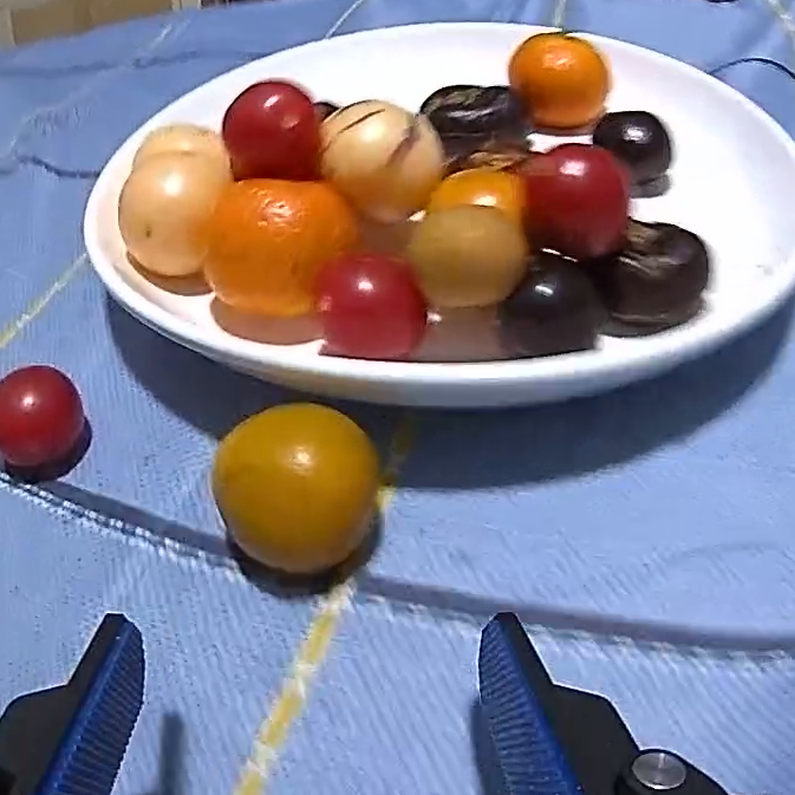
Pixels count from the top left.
Would denying that the red tomato at (36, 415) is to the right of the yellow-orange fruit at (295, 486) be a mistake?
Answer: no
Gust hitting the white plate at (760, 161) on its centre-facing side: would it move right or left in the photo?
Answer: right
Is the left half of the image free of the red tomato at (36, 415)?
Answer: no
